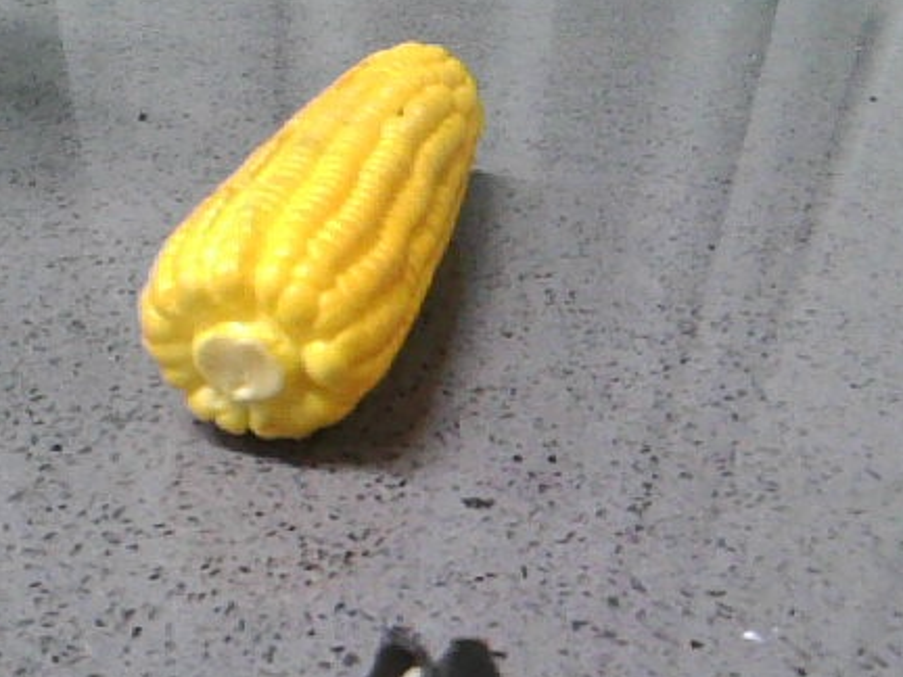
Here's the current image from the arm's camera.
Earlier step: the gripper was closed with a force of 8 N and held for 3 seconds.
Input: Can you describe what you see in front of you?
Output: A single corn cob lies on a speckled grey surface, with the dark tips of a gripper just showing at the bottom edge.
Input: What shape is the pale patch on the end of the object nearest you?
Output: The pale patch is roughly round.
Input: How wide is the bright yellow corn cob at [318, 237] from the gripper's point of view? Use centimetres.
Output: 5.0 cm
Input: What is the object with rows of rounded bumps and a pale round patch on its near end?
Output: It is a yellow corn cob, which looks like a toy or model.
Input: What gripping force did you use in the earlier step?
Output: I used a gripping force of 8 N.
